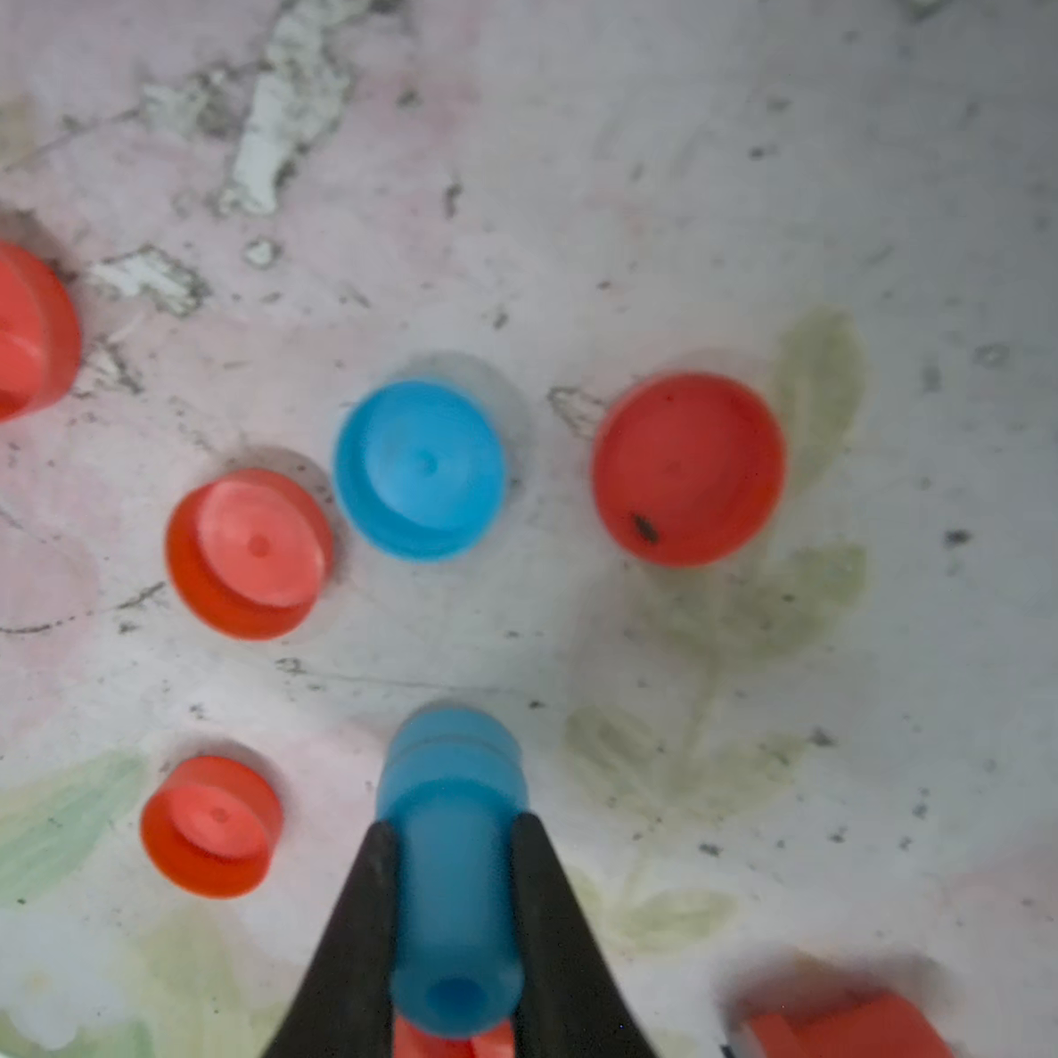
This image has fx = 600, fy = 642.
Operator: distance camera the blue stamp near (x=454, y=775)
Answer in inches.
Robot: Around 3.7 inches
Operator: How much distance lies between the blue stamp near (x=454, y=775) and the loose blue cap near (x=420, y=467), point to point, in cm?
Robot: Around 4.5 centimetres
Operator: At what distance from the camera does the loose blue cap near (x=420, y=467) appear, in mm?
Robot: Around 95 millimetres
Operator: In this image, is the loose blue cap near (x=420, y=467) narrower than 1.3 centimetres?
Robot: No
